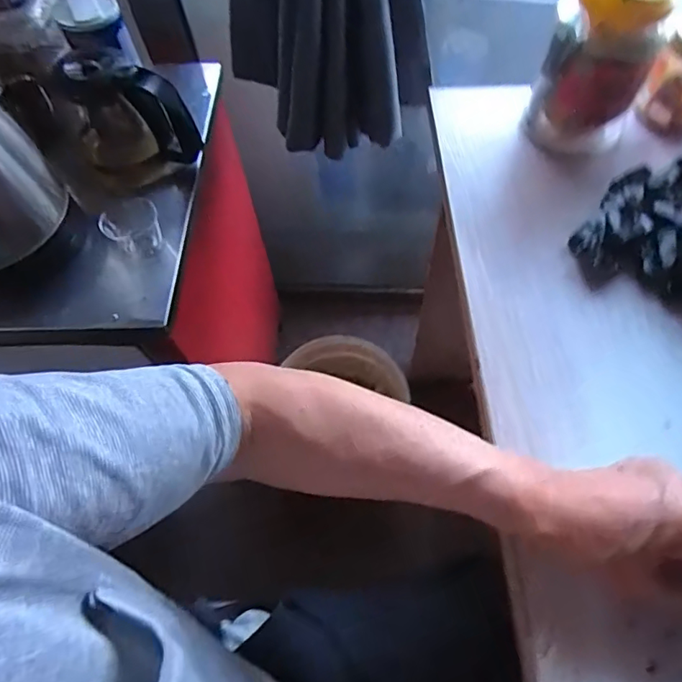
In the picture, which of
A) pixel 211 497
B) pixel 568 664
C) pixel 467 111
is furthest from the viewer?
pixel 211 497

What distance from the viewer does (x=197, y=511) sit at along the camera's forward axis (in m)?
0.865

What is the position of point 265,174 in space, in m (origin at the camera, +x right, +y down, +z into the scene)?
(-0.174, -0.397, 1.240)

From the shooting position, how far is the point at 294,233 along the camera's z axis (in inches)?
54.49

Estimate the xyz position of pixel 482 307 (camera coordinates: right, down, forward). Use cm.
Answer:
(13.2, -3.2, 46.9)

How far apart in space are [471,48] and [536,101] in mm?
619

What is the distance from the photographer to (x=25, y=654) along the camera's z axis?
0.227 meters

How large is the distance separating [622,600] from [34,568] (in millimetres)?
340

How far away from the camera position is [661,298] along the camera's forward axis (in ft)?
1.457

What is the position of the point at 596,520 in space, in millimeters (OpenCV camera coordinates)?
(160, 111, 315)

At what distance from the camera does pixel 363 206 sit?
1.287 metres

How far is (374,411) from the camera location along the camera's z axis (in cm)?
35.5

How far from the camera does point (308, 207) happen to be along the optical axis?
131.8cm

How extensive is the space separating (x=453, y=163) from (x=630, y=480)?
370 mm

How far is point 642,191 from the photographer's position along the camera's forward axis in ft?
1.633

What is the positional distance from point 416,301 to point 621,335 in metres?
0.867

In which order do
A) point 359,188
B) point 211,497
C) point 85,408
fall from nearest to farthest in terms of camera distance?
1. point 85,408
2. point 211,497
3. point 359,188

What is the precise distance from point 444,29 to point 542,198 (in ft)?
2.199

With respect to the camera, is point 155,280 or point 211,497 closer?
point 155,280

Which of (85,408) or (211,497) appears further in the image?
(211,497)

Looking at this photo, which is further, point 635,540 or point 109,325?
point 109,325

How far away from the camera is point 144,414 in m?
0.301

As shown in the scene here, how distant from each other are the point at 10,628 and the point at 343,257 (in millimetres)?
1250
